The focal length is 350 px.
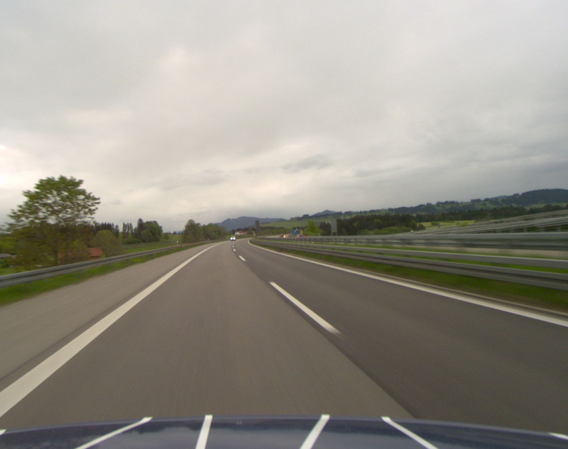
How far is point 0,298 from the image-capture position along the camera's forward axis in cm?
773

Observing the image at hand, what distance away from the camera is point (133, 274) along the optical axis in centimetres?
1530

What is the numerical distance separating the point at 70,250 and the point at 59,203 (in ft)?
14.5

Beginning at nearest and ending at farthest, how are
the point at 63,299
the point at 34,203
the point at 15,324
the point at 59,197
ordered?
the point at 15,324 → the point at 63,299 → the point at 34,203 → the point at 59,197

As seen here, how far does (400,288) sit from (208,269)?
9.75m

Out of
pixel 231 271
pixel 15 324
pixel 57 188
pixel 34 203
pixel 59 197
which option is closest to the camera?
pixel 15 324

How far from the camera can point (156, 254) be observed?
99.6ft

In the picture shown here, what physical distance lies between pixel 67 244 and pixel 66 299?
17672 mm

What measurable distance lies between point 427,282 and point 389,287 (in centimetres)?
103

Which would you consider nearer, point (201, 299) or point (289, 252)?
point (201, 299)

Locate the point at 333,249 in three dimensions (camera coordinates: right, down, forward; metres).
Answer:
(2.76, 1.59, 22.55)

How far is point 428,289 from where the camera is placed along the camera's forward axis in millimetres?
10961

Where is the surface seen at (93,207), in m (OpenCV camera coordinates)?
(-16.34, -1.57, 27.00)

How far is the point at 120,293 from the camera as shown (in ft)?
32.6

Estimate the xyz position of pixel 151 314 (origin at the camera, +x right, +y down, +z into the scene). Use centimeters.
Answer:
(-298, 200, 718)

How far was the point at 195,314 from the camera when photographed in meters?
7.26

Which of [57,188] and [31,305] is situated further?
[57,188]

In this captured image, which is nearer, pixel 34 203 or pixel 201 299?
pixel 201 299

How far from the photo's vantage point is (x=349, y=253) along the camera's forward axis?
18628 mm

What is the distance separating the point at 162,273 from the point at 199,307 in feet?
28.1

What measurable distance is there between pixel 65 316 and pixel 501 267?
1018cm

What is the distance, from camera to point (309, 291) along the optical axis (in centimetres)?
1045

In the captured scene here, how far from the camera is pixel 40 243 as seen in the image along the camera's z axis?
84.0 ft
